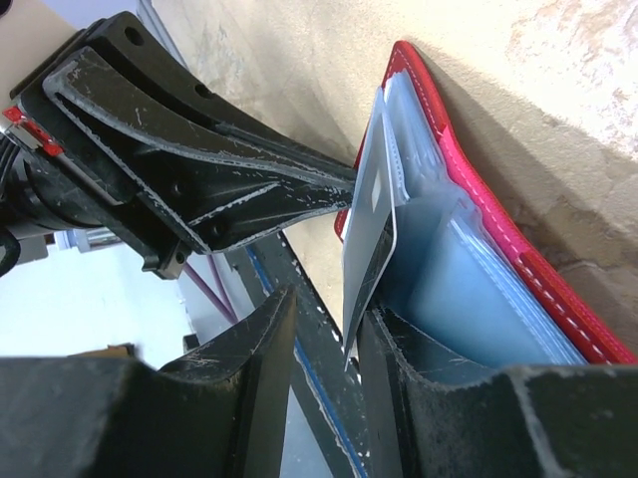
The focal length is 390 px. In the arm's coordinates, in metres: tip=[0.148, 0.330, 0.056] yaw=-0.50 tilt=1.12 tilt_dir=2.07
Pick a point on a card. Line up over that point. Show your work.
Card: pixel (371, 234)
Spot straight below the gripper: (410, 268)
Offset right in the image ≈ 0.013 m (measured parallel to the ground, though from here the point appears left of the landing spot)
Offset up in the image ≈ 0.026 m
Image right, in the arm's axes = (cos(yaw), sin(yaw)) = (cos(-0.50), sin(-0.50)) = (0.878, -0.479)
Image up, in the arm's axes = (-sin(yaw), cos(yaw)) = (0.479, 0.878)
Move = offset right × image right + offset up × image up = 0.013 × (0.878, -0.479) + 0.026 × (0.479, 0.878) = (0.024, 0.017) m
New position = tip + move = (0.148, 0.330) + (0.024, 0.017) = (0.172, 0.347) m
Distance to move = √(0.024² + 0.017²) = 0.029 m
Lined up to begin with (within 0.02 m)? 0.029 ≥ 0.02, so no
